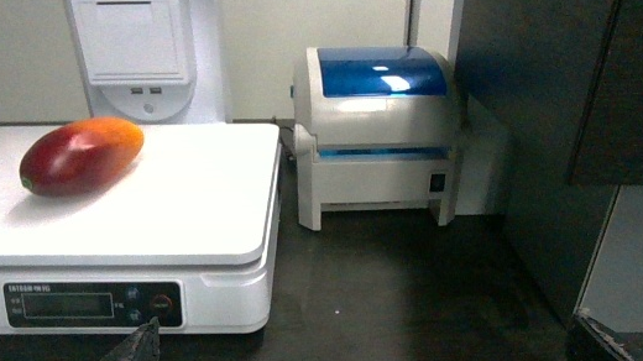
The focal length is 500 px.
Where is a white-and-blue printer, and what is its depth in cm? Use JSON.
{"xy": [377, 109], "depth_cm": 48.9}
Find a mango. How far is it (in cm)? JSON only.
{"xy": [83, 155], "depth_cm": 40.8}
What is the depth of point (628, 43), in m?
0.241
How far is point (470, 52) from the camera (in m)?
0.468
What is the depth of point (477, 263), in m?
0.497
